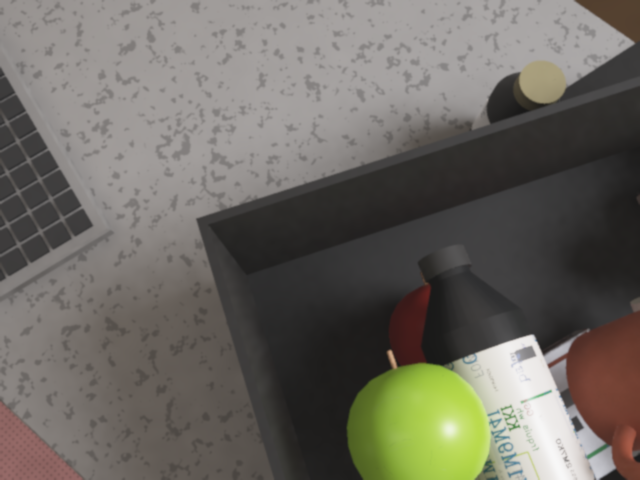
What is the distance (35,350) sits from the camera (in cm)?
48.3

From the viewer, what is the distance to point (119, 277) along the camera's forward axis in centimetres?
49.5

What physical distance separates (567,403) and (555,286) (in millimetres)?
91

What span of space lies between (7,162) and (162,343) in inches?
7.47

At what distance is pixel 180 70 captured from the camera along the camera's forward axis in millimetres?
532

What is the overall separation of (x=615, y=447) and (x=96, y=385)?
35.7 cm

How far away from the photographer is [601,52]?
53.4cm

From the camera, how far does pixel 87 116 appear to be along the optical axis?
524 millimetres

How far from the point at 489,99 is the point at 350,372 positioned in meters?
0.223

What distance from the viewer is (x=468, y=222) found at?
0.498 metres

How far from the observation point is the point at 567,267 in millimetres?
490

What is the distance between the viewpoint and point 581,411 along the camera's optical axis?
35.9cm

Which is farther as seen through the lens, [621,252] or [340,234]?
[621,252]

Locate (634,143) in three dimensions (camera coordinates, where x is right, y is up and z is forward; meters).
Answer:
(0.246, 0.076, 0.492)

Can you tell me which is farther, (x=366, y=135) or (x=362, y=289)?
(x=366, y=135)

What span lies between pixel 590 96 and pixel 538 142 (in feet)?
0.173

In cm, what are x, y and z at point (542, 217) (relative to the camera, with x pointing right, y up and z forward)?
(17.6, 1.8, 49.9)

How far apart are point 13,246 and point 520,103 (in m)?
0.388

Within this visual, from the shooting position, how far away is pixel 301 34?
0.539 meters

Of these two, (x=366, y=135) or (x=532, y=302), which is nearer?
(x=532, y=302)

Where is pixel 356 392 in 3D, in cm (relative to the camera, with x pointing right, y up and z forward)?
(2.7, -11.4, 47.1)
